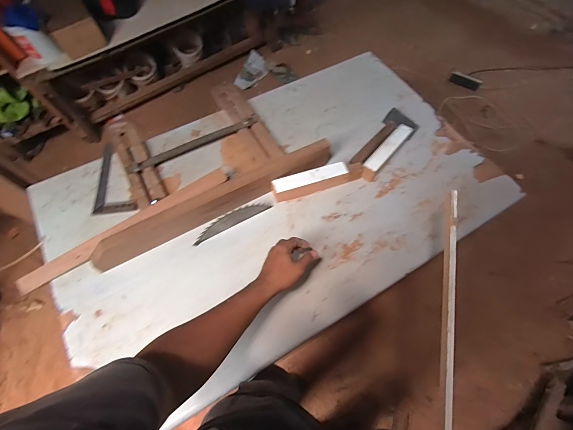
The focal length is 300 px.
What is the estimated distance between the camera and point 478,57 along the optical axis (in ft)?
6.854

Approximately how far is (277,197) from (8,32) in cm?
148.8

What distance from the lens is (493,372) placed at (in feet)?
4.851

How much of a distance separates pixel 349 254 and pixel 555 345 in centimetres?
136.9

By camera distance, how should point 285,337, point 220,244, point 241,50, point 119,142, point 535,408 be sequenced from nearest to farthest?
point 285,337, point 220,244, point 119,142, point 535,408, point 241,50

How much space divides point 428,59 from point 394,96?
132.0 cm

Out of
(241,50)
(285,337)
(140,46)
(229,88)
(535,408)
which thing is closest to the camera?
(285,337)

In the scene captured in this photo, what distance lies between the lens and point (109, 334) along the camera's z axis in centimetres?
65.8

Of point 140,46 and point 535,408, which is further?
point 140,46

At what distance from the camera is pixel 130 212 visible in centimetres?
80.5

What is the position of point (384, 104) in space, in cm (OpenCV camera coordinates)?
(32.4, -36.6, 100.2)

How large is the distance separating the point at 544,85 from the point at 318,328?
2.243 meters

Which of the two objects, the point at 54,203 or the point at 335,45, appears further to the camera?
the point at 335,45

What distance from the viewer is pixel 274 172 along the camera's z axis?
0.802 metres

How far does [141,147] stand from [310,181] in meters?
0.508

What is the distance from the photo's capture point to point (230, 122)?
0.950 metres

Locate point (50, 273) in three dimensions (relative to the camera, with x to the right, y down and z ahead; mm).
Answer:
(-545, 136, 699)

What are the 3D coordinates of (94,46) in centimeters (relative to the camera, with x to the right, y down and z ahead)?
(-99.7, -87.2, 157.4)

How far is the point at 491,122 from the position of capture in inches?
70.52

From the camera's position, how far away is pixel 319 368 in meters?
1.281

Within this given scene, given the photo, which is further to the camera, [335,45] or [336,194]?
[335,45]

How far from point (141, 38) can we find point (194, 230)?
1509mm

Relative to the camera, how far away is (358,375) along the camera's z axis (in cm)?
129.2
